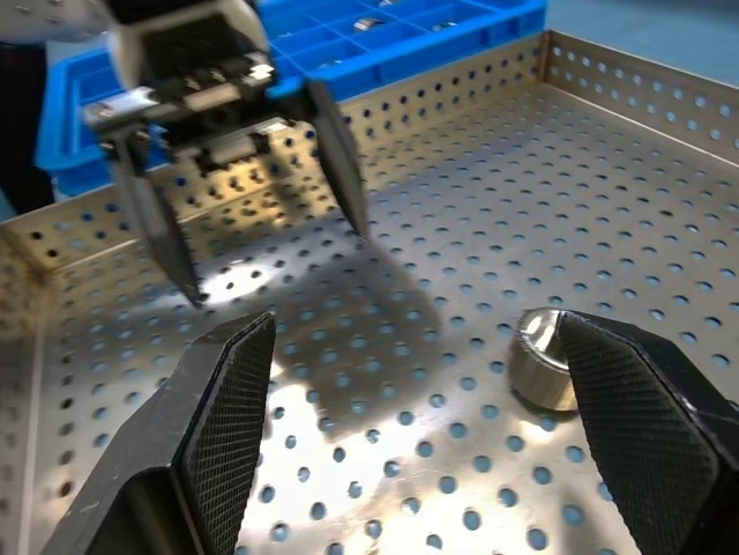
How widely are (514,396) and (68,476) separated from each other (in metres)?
0.190

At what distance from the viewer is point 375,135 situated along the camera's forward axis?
1.060ft

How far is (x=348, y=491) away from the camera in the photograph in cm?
16.7

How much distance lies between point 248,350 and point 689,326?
0.636 ft

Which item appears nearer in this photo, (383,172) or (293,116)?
(293,116)

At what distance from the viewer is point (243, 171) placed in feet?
0.983

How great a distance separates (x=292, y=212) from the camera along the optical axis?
0.950 feet

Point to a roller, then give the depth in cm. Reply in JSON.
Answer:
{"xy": [543, 353], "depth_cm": 16.0}

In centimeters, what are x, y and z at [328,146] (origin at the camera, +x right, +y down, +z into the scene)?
(-1.3, -5.6, 19.0)

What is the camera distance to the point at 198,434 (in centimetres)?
6.1

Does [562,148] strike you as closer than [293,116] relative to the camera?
No

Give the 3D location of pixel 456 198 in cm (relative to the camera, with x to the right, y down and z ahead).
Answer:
(5.8, -4.8, 27.3)

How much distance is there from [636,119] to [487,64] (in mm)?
110

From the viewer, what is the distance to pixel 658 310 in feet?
0.649

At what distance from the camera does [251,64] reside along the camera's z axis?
197 mm

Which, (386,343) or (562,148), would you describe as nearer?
(386,343)

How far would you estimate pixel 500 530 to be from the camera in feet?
0.494

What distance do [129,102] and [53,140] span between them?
0.172m
